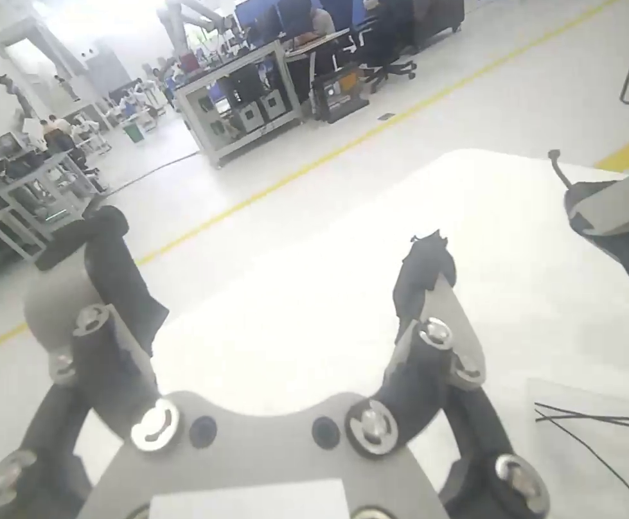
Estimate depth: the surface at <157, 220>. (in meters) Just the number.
2.61
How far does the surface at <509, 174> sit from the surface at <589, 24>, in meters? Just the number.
3.32
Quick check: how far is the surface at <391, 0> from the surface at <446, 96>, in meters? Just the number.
1.69
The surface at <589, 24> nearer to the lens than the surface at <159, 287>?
no
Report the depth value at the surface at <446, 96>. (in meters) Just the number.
2.51
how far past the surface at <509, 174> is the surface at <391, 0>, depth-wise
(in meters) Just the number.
2.53
